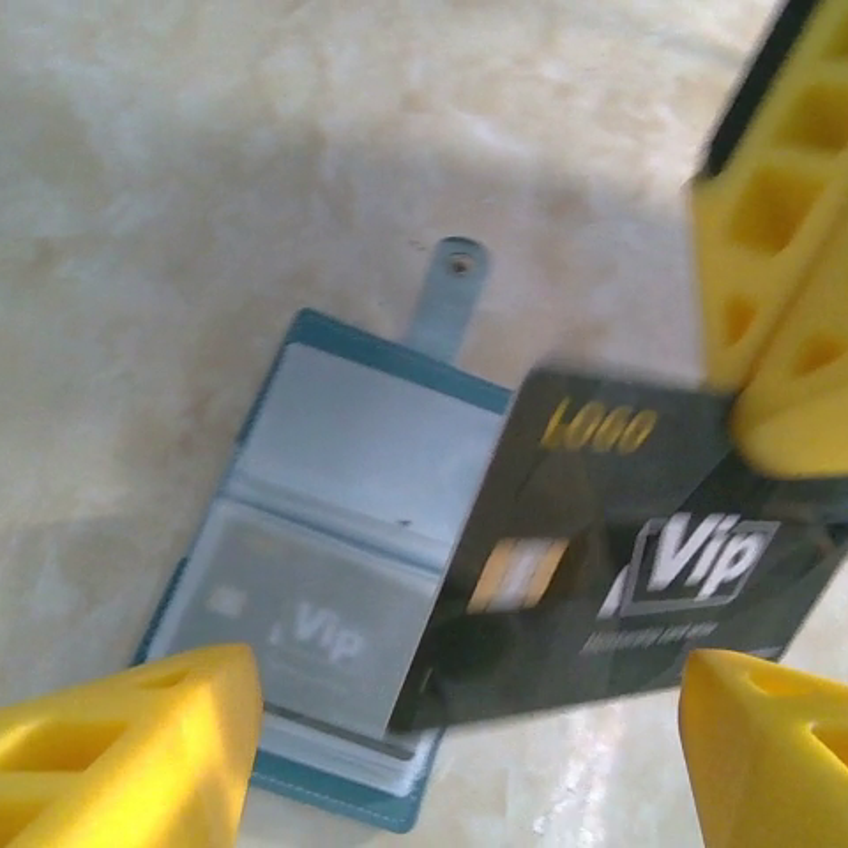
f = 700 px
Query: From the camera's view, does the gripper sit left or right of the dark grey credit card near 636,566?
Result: left
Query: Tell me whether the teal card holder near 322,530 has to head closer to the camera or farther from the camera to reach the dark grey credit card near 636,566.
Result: closer
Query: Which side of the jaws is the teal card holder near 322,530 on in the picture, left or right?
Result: left
